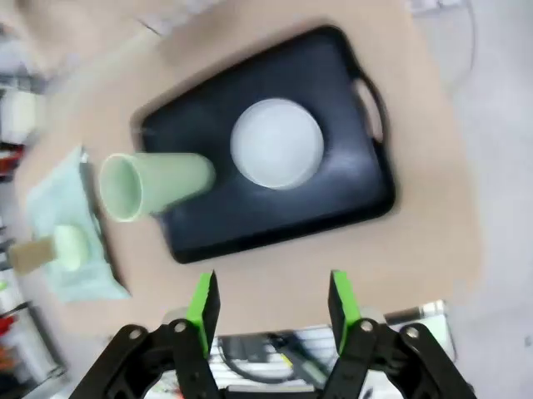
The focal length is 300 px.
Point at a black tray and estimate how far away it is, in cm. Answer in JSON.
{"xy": [333, 209], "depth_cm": 42.1}
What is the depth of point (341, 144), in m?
0.40
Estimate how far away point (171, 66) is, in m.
0.48
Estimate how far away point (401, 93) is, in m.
0.36
